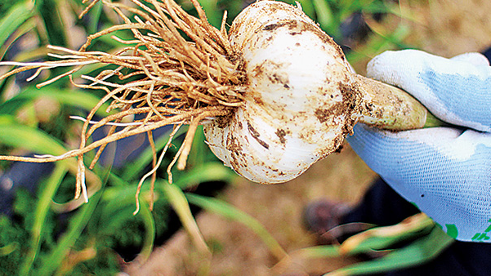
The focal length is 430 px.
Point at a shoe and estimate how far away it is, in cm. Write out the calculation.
Pixel: (331, 221)
Opposite edges: (304, 213), (372, 226)
Apparent span = √((372 − 304)² + (226 − 213)²) = 69 px
True span ≈ 9.5 cm
Depth = focal length × true span ÷ apparent span = 430 × 9.5 ÷ 69 = 59.2 cm
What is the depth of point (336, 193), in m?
0.623
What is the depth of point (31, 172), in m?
0.396
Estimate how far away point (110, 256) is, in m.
0.433
